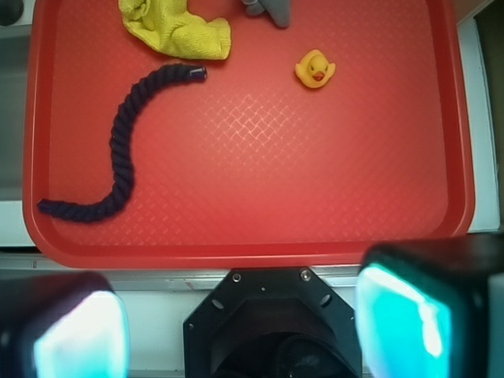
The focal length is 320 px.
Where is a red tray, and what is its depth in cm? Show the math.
Position in the image: (337, 173)
Edges: (26, 111), (465, 105)
Apparent span = sqrt((465 - 26)^2 + (111 - 105)^2) = 439 px
True span: about 42.7 cm
Depth = focal length * true span / apparent span = 320 * 42.7 / 439 = 31.1 cm
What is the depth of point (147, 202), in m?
0.303
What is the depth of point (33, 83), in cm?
30.0
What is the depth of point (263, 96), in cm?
31.3
